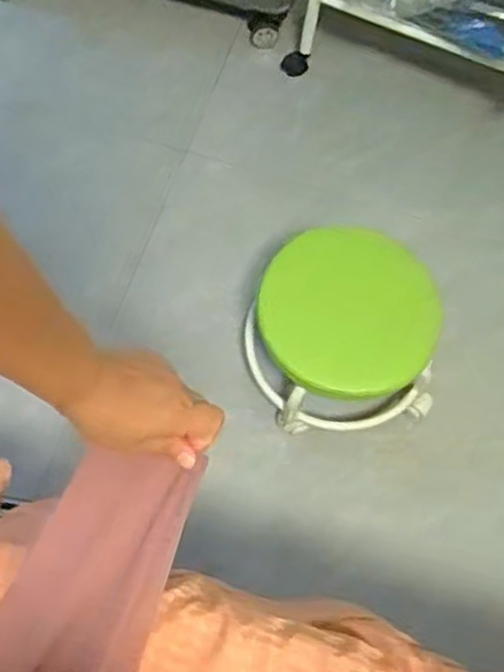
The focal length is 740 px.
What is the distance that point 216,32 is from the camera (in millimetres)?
1422

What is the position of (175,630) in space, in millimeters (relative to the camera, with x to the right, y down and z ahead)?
(-57, 217, 550)

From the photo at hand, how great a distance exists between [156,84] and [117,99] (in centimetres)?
10.0

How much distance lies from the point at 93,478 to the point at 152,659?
137 millimetres

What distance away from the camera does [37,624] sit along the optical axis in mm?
516

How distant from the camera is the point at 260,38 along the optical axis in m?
1.419

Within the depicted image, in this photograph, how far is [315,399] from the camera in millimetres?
1098

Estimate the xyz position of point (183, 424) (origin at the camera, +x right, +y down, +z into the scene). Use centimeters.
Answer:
(-4.9, 6.3, 52.8)

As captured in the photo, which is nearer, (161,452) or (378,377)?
(161,452)

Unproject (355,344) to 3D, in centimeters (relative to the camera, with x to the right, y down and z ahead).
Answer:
(13.6, 1.0, 96.6)

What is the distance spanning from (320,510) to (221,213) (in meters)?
0.528

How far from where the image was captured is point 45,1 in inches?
58.24

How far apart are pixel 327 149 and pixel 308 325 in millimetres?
493

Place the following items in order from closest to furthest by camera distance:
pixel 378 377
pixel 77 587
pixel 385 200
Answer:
pixel 77 587
pixel 378 377
pixel 385 200

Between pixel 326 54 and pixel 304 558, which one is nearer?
pixel 304 558

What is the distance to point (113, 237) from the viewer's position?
4.233 ft

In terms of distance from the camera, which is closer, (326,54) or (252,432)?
(252,432)

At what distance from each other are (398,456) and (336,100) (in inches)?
26.71

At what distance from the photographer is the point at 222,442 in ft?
3.724

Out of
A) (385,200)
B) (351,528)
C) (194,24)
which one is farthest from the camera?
(194,24)

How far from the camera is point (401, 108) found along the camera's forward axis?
4.523 feet

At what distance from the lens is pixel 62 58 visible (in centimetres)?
153.7

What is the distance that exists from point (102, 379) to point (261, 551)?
70.8 centimetres
